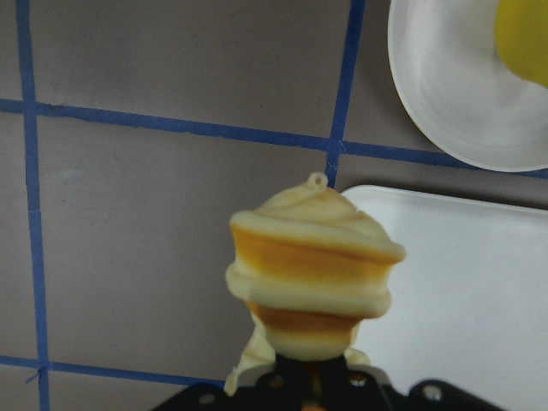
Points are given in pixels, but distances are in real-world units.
Q1. What's the as-the-crow-flies distance from pixel [529, 367] to pixel [57, 12]?
A1. 49.8 centimeters

Q2. Pixel [369, 331] is how far from the camera?
A2. 36.1 centimeters

Q3. Need depth of pixel [268, 227] from the camera.
A3. 13.2 centimeters

Q4. Does pixel [467, 150] appear closer to the camera than pixel [529, 367] in this picture?
A4. yep

Q5. Quick one: depth of pixel [372, 224]?
A5. 13.4 centimeters

Q6. What's the depth of pixel [57, 12] in this frame?
A6. 28.6 centimeters

Q7. How far is pixel [372, 224] to pixel [369, 331]?
A7. 25.7 centimeters

